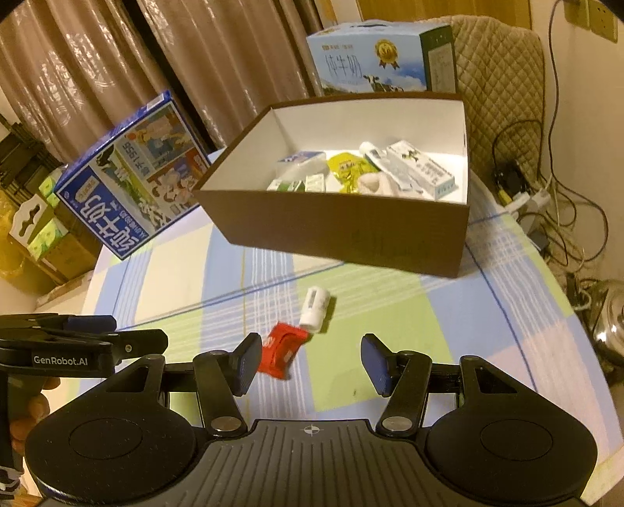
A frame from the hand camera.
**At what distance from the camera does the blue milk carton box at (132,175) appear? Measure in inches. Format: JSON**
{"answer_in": 16.9}

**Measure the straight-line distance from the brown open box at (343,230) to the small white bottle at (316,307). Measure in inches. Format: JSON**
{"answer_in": 3.5}

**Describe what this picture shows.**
A black gripper faces a table with a checked cloth, on which sit an open box of small items, a red packet and a small white container, with printed cartons and curtains behind.

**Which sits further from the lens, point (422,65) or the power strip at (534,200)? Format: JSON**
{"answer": "power strip at (534,200)"}

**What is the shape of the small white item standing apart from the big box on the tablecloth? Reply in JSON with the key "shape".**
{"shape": "cylindrical"}

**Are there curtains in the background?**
Yes, there are shiny curtains in the background.

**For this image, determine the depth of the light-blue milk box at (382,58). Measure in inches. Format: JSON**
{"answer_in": 15.7}

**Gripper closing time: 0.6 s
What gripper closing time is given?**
The gripper closing time given is 0.6 s.

